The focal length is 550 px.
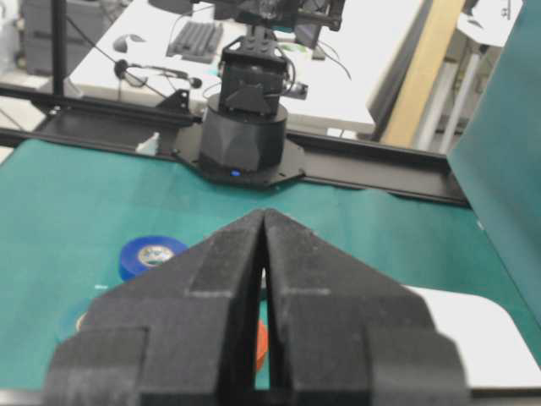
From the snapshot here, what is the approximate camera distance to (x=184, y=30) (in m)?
1.385

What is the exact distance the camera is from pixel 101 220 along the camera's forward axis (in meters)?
0.642

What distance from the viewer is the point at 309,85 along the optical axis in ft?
4.245

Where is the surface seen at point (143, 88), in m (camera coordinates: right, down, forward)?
(-0.237, -0.232, 1.055)

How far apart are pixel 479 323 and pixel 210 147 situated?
1.398 ft

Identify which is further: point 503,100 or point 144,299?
point 503,100

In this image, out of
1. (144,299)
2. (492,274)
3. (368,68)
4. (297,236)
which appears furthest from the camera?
(368,68)

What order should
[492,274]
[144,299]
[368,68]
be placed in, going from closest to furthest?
[144,299], [492,274], [368,68]

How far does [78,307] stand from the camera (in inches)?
19.53

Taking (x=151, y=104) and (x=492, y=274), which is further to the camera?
(x=151, y=104)

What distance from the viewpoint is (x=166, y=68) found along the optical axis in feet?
3.630

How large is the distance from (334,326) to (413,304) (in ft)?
0.039

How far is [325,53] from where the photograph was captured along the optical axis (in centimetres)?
147.2

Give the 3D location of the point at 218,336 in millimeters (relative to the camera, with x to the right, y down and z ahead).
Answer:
(-6, 16, 67)

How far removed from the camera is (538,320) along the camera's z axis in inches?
24.75

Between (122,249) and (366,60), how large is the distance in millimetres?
1925

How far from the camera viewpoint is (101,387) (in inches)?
2.41

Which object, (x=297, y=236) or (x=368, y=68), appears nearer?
(x=297, y=236)

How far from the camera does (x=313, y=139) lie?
37.02 inches

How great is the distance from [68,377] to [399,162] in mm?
937

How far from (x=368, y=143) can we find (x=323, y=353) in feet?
3.048

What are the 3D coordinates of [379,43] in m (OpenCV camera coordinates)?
(0.467, -0.683, 2.260)

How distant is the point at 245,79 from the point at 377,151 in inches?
12.79
